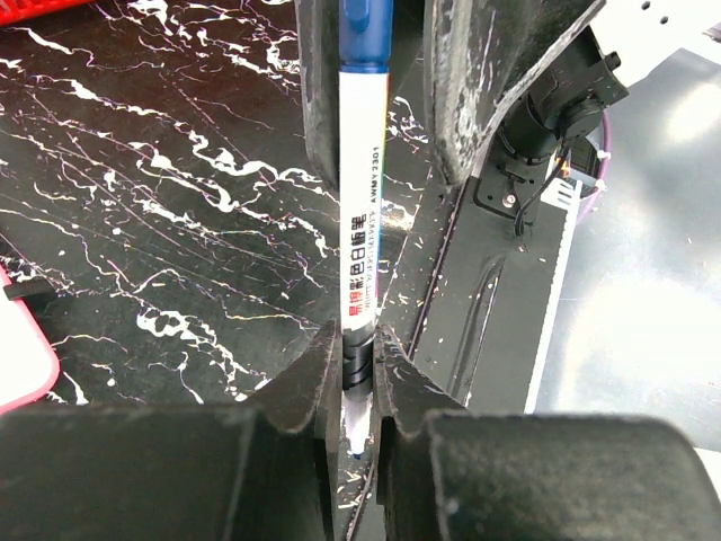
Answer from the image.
What's the 3D distance the surface at (516, 168) to the surface at (667, 160)? Answer in mm.
=> 216 millimetres
How far away from the viewer does the surface at (398, 33) sit? Answer in mm.
=> 129 millimetres
What is the Euclidean distance between the surface at (573, 163) and the surface at (87, 53)? Answer in mm.
=> 541 millimetres
At what distance from the camera does the surface at (136, 221) appear? Answer in mm.
=> 408 millimetres
Determine the distance from the surface at (364, 395) to the surface at (136, 221). Answer in mm.
=> 355 millimetres
Is the surface at (516, 168) nearer the camera than the surface at (364, 395) is? (Y/N)
=> N
Estimate how far from the lens the surface at (667, 160) is. Answer in mm.
=> 535 millimetres
